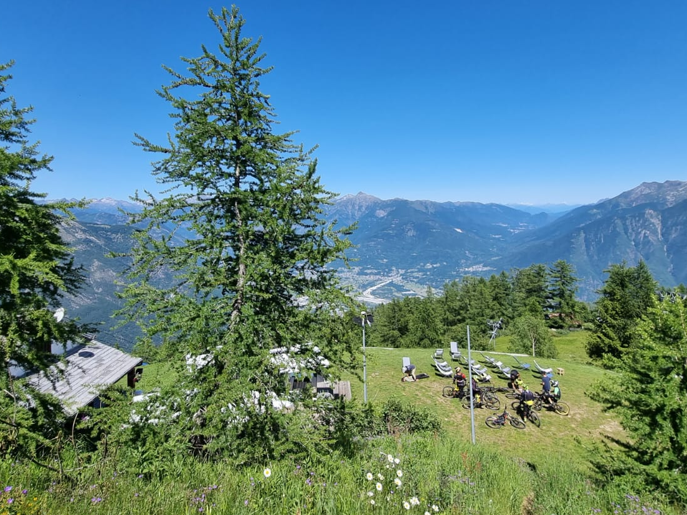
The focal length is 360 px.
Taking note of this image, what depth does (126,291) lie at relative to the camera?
22.1ft

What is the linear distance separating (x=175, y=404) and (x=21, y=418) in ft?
9.09

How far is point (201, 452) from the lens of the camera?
643 cm

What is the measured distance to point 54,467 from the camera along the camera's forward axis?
4.44 metres

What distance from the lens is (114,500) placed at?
348 cm

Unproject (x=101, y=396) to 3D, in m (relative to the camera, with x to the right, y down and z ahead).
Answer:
(-4.87, 2.80, 6.81)

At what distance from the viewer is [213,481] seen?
444 centimetres

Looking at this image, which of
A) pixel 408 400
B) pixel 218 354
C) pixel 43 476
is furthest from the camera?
pixel 408 400

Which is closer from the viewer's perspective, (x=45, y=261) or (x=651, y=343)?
(x=45, y=261)

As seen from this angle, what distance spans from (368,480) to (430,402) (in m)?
19.9

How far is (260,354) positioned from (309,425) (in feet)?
5.52

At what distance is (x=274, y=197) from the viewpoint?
23.6ft

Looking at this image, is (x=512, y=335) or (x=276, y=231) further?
(x=512, y=335)

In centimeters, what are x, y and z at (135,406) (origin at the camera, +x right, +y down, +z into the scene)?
(-416, 297, 678)

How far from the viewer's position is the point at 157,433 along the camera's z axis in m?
6.38

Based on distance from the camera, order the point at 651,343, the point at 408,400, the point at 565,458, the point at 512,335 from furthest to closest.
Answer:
1. the point at 512,335
2. the point at 408,400
3. the point at 565,458
4. the point at 651,343

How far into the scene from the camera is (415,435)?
9577mm

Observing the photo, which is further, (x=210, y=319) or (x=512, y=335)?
(x=512, y=335)

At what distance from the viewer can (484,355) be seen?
3552cm

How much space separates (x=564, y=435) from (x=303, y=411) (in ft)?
59.8

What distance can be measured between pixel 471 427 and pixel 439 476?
43.5 ft

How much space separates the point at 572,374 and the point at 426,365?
37.7ft

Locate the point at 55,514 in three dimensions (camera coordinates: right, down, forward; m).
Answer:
(-2.67, 2.37, 3.08)
